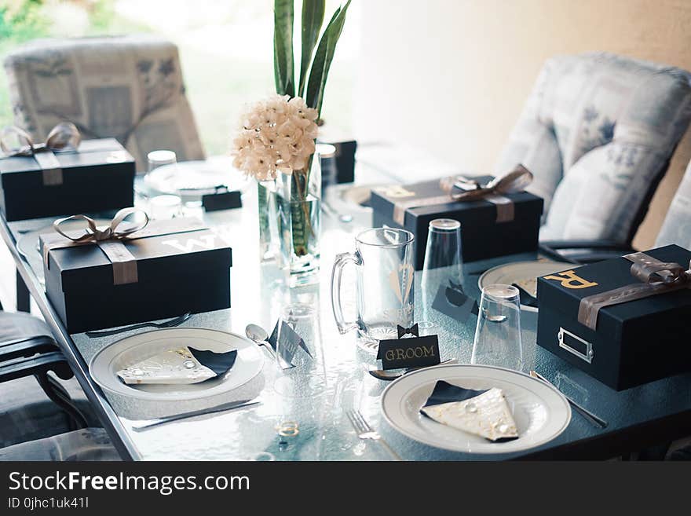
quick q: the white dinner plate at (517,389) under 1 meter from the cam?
nope
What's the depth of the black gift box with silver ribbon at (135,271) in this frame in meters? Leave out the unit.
2.06
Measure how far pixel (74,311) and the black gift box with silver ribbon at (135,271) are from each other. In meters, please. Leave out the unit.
0.11
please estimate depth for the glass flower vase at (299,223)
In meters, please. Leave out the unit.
2.20
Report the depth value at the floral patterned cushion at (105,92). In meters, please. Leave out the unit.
3.30
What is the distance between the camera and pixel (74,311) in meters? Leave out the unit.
2.03
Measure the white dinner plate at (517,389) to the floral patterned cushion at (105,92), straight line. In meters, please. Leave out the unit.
1.80
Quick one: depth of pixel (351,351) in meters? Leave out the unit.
1.98
